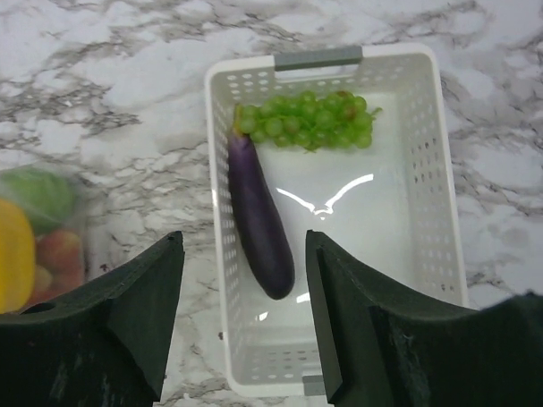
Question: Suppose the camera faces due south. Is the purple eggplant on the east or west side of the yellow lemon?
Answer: west

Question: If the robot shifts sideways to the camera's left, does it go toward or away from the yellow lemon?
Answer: toward

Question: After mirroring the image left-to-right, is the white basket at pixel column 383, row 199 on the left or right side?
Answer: left

